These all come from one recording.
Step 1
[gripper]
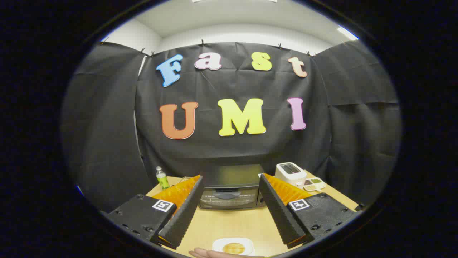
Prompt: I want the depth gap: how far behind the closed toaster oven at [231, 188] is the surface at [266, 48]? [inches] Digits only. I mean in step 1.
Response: 17.3

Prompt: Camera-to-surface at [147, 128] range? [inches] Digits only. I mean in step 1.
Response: 29.9

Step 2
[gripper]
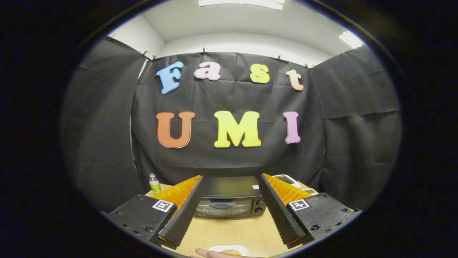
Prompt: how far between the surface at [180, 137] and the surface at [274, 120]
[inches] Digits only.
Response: 29.1

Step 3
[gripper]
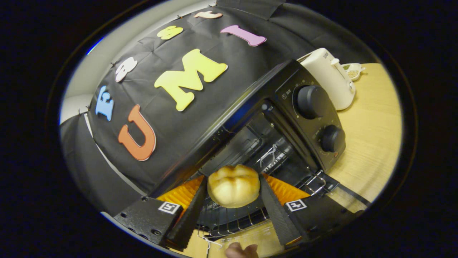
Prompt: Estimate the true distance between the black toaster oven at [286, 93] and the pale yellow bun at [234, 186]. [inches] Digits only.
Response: 4.6

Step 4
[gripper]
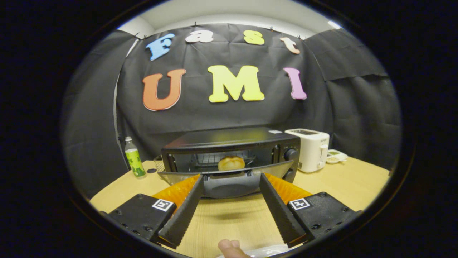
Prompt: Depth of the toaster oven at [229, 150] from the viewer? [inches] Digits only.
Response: 9.2

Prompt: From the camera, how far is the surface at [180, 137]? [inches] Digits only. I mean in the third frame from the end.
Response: 31.1

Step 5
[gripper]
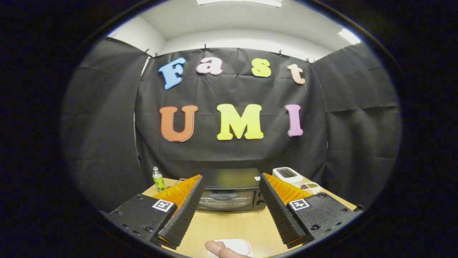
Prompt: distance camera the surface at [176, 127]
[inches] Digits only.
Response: 31.7

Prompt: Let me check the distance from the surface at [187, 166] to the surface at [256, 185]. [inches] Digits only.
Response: 22.3

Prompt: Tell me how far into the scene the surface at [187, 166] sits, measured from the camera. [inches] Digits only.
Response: 31.2

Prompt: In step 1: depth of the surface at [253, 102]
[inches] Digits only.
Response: 33.5

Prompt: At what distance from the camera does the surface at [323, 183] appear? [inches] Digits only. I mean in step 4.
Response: 10.7

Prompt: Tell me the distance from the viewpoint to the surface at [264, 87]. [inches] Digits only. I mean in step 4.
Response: 26.9

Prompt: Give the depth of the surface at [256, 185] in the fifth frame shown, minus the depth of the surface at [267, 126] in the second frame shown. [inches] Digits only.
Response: -18.1

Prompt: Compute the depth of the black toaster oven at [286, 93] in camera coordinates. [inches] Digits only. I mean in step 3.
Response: 3.5

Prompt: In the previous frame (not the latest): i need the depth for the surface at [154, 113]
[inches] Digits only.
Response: 23.0

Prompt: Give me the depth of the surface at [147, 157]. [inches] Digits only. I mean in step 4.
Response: 23.7

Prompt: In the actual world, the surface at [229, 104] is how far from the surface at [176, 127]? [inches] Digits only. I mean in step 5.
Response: 17.9

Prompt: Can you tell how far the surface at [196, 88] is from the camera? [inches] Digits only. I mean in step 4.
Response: 24.6

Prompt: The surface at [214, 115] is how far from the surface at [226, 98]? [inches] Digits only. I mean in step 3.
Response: 3.9

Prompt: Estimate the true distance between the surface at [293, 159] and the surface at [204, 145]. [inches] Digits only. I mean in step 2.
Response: 29.1

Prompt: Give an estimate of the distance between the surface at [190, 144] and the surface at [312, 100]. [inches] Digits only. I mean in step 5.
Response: 47.4

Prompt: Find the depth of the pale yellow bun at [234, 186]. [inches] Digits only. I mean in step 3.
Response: 4.4

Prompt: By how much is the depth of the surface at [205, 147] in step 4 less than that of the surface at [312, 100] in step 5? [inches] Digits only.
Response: 26.9

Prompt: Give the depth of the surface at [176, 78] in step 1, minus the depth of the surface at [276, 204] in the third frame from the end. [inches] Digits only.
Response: 28.5

